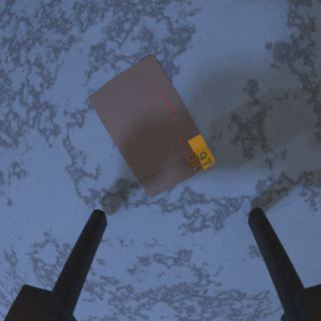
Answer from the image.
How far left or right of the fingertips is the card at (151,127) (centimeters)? left by 1.7cm
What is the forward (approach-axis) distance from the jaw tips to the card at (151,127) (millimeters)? 16mm
